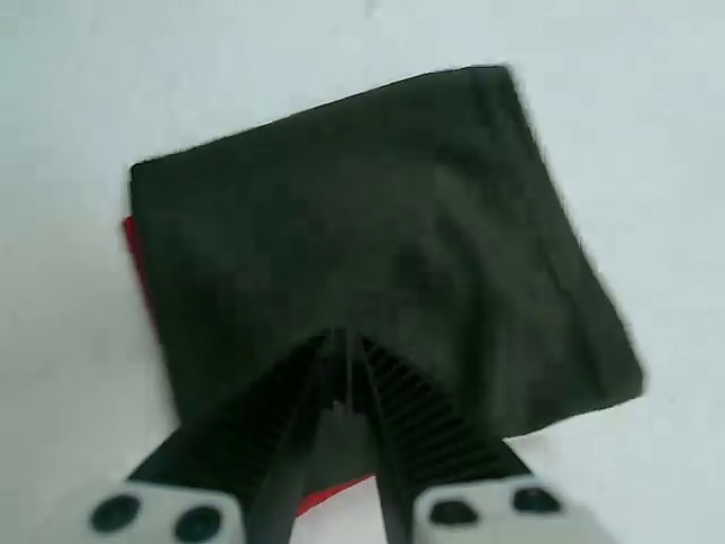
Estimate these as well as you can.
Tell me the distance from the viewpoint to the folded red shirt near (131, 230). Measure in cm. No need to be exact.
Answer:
Roughly 24 cm
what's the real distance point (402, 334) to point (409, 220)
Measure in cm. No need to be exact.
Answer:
Roughly 5 cm
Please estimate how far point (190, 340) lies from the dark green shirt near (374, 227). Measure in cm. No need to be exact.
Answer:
Roughly 10 cm
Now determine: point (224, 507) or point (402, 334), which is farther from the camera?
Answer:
Point (402, 334)
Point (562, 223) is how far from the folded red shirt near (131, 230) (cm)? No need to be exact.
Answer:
Roughly 20 cm
